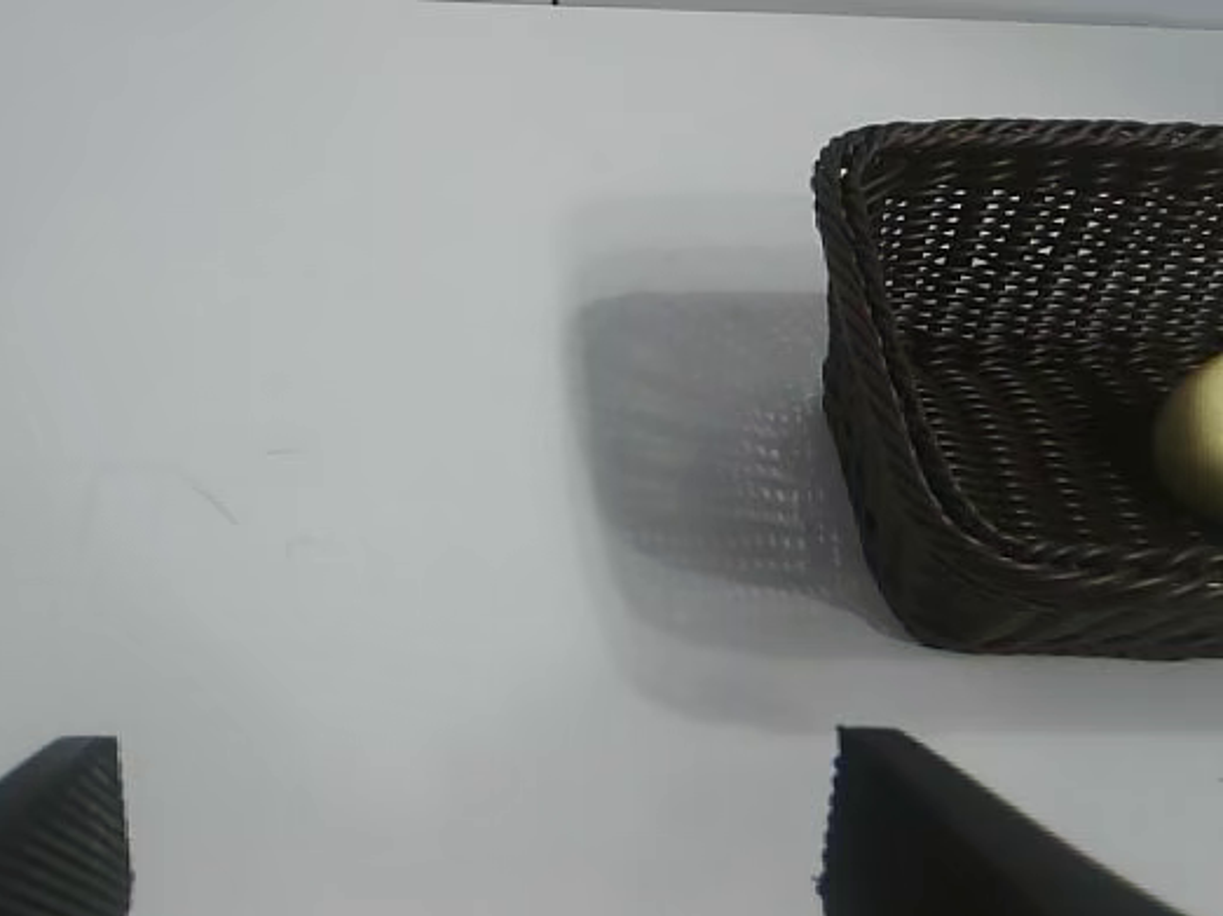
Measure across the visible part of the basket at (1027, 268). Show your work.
True size ≈ 18.9 cm
Edge pixels: (1017, 122), (1017, 652)
Size in pixels = 652 - 122 = 530 px
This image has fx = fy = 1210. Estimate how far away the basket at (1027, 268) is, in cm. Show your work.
Distance from the camera = focal length × true size / size in pixels = 1210 × 18.9 / 530 = 43.1 cm
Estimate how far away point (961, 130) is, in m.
0.432
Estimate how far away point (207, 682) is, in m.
0.391
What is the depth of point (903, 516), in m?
0.371
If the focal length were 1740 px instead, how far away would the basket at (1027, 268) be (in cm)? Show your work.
Distance from the camera = focal length × true size / size in pixels = 1740 × 18.9 / 530 = 62.0 cm
